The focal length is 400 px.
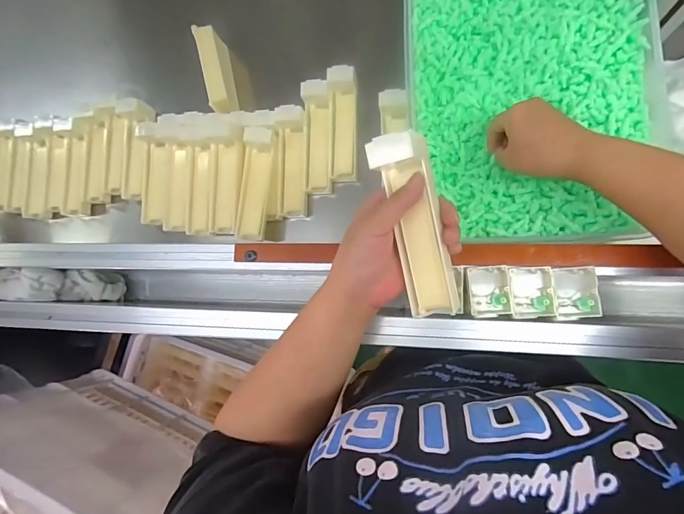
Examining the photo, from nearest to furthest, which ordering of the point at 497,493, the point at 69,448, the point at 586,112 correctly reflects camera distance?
the point at 497,493 → the point at 586,112 → the point at 69,448

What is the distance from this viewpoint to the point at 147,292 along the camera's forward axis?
584 millimetres

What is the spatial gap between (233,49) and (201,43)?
88.53 inches

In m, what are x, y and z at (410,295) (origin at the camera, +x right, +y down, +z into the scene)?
(0.056, 0.031, 0.319)

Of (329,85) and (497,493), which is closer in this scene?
(497,493)

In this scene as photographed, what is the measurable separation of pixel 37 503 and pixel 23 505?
2.6cm

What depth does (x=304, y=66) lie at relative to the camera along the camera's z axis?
8.667ft

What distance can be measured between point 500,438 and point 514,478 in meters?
0.025

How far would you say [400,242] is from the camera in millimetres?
316

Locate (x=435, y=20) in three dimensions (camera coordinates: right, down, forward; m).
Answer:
(0.107, -0.268, 0.444)

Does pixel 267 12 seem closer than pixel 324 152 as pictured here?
No

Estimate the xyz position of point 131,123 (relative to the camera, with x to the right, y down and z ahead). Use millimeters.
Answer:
(-317, -202, 601)

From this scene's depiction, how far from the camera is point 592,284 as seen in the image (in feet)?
1.125

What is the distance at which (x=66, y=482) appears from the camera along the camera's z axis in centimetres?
45.0

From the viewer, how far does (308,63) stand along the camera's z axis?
2.620 meters

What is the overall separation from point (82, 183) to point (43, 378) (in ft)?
1.870

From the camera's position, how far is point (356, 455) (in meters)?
0.244

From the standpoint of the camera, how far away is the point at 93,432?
0.553m

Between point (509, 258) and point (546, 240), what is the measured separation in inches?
2.84

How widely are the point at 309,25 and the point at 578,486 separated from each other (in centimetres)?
283.0

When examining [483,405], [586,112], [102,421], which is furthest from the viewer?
[102,421]

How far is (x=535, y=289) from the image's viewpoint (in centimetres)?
36.7
